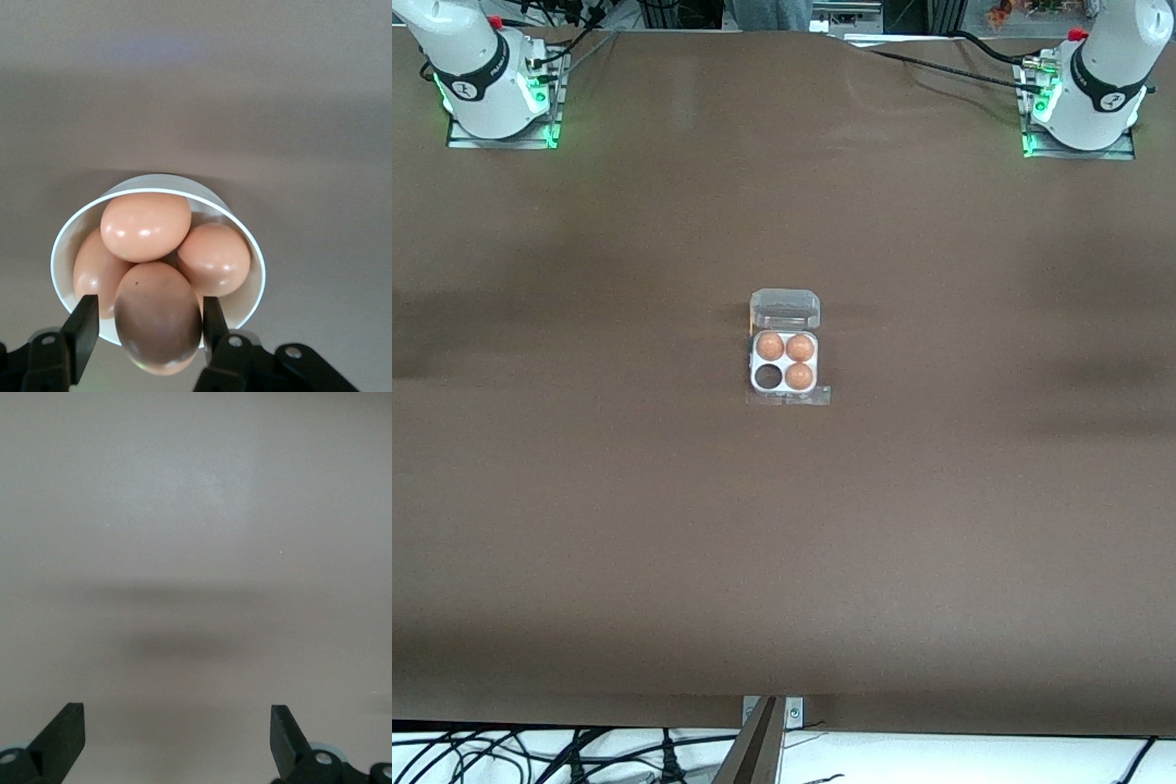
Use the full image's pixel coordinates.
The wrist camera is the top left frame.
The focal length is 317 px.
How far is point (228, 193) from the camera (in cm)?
20.0
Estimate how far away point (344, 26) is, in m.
0.154
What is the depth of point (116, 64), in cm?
16.8
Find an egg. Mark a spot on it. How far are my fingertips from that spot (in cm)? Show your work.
Where the fingertips would meet: at (152, 312), depth ≈ 16.4 cm
Egg: at (157, 314), depth ≈ 14.0 cm
Forward = object depth − fingertip depth = 14.0 − 16.4 = -2.4 cm
Right of the fingertips ≈ 0.4 cm
Down from the fingertips ≈ -0.8 cm
Straight-line distance = √(forward² + right² + down²) = √((-2.4)² + 0.4² + (-0.8)²) = 2.6 cm
